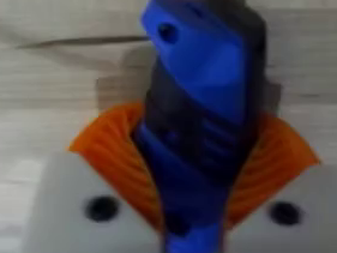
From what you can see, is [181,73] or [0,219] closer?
[181,73]

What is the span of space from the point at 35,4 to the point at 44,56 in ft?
0.076

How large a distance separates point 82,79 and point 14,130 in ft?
0.145

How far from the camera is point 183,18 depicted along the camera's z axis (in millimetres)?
147

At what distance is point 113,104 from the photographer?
0.198 meters

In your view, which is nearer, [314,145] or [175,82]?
[175,82]

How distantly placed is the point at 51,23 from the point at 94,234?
8.8 cm

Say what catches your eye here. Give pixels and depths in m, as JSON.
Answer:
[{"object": "blue screwdriver", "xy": [199, 115], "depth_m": 0.160}]

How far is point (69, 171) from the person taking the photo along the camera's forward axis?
15.4 cm

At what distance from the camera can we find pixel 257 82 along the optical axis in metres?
0.161

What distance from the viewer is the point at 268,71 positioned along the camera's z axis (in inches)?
7.32

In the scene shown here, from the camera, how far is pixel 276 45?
0.178 m

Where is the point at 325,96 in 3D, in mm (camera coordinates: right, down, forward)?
(70, -13, 193)

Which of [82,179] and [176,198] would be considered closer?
[82,179]

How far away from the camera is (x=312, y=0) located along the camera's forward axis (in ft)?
0.545

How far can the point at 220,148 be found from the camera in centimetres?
16.5

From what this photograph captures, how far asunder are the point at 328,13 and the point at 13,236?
202 mm

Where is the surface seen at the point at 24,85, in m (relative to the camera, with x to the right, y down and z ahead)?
(-0.063, -0.018, 0.192)
